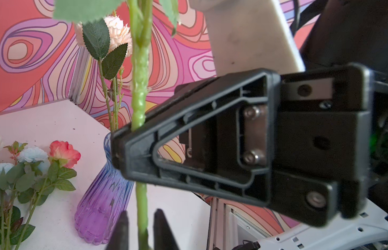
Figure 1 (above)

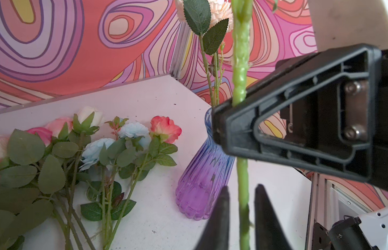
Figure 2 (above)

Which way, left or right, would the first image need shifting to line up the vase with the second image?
right

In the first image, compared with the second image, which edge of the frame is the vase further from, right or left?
right

